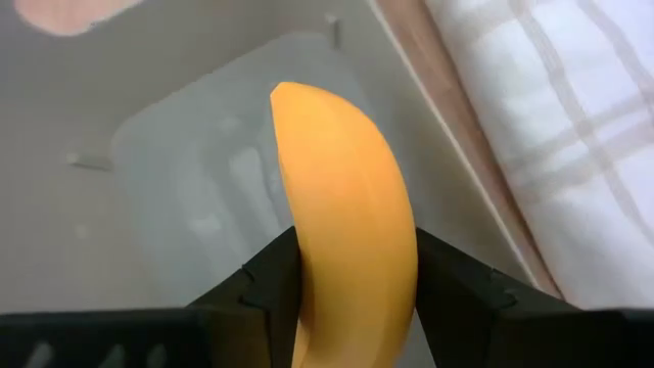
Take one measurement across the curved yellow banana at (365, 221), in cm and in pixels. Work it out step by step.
Real size: about 3.0 cm
Edges: (296, 228), (412, 218)
Size in pixels = sqrt((412 - 296)^2 + (228 - 218)^2) = 116 px
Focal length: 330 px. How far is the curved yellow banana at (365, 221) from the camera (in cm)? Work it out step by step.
Depth = focal length * real size / size in pixels = 330 * 3.0 / 116 = 8.5 cm
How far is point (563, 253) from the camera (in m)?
0.12
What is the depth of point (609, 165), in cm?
11.3
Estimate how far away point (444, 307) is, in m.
0.08
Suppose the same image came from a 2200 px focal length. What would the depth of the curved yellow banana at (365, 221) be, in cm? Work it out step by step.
Depth = focal length * real size / size in pixels = 2200 * 3.0 / 116 = 56.9 cm
